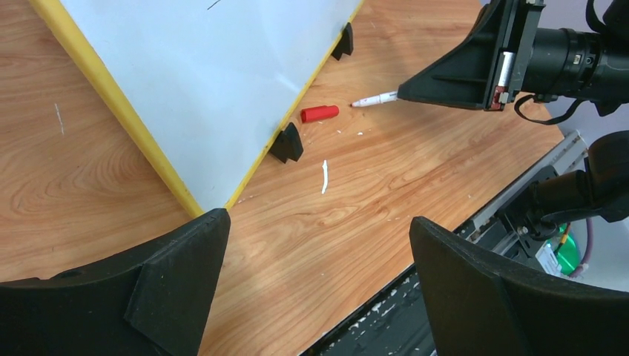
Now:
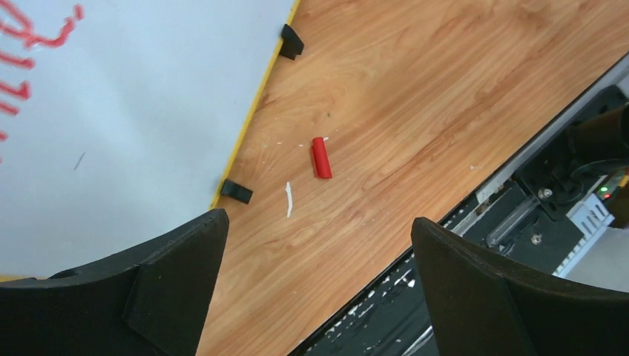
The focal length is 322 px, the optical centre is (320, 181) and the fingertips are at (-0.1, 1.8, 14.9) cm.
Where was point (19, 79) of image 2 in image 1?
out of view
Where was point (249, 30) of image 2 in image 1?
[330, 7]
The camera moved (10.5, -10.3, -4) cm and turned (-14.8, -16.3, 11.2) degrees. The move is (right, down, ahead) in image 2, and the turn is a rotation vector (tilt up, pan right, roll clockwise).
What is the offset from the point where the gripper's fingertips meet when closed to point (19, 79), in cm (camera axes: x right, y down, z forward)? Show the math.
Match in image 1: out of view, so can't triangulate
Estimated depth ≈ 15.1 cm
Right of the camera ≈ -14.3 cm
Down from the camera ≈ -4.8 cm
Offset = (right, down, depth) − fingertips = (-14.3, -4.8, 15.1) − (-0.1, 1.8, 14.9) = (-14.2, -6.6, 0.2) cm
Would closing now pinch that exact spot? no
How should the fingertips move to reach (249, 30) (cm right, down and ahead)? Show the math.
Match in image 1: (330, 7)
Lens distortion: small
Without the rotation = (330, 7) rotated by (14.8, 16.3, -11.2) degrees = (384, -140)
Parallax in y = -140 − 30 = -170 px
Pixels from centre = -140 − 181 = -321 px
Depth = (focal length × move down − pixels from centre × move ahead) ÷ parallax = (322 × (-10.3) − (-321) × (-4)) ÷ (-170) = (-3316.6 − 1284) ÷ (-170) = -4600.6 ÷ (-170) = 27.1 cm
Right of the camera = (x − centre x) × depth ÷ focal length = (249 − 320) × 27.1 ÷ 322 = -6.0 cm
Down from the camera = (y − centre y) × depth ÷ focal length = (30 − 181) × 27.1 ÷ 322 = -12.7 cm
Offset = (right, down, depth) − fingertips = (-6.0, -12.7, 27.1) − (-0.1, 1.8, 14.9) = (-5.9, -14.5, 12.2) cm
Would closing now pinch that exact spot? no
